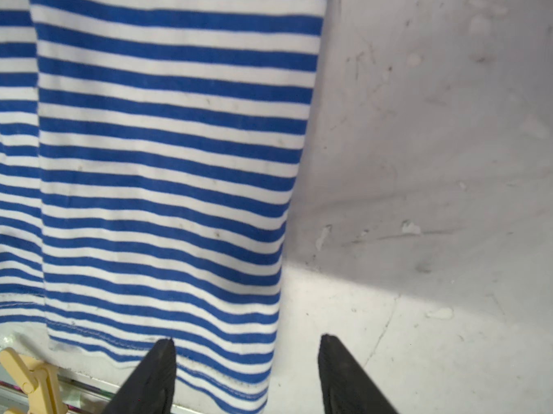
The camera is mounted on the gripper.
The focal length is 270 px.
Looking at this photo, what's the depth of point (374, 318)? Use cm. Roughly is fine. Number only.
13
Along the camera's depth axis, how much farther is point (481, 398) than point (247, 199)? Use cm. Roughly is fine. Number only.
4
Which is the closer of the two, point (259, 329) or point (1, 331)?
point (259, 329)
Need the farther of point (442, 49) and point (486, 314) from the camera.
point (486, 314)
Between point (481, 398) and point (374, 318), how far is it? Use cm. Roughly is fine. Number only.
6
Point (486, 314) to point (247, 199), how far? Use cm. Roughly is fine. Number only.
11
